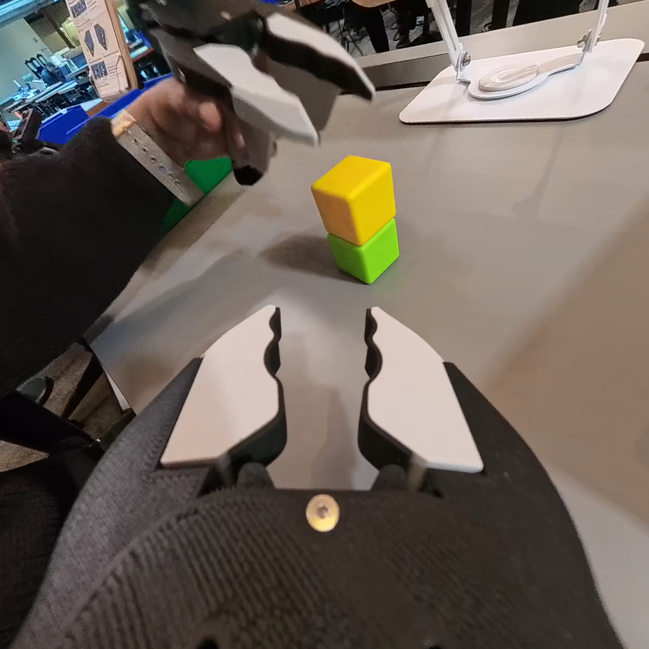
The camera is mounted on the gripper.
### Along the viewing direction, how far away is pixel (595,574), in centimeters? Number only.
11.3

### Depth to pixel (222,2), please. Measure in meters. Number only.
0.185

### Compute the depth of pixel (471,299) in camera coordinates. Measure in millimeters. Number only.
200

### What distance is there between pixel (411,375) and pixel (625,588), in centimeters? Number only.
13.0

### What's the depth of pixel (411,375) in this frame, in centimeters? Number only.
8.8

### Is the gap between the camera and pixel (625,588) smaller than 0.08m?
no

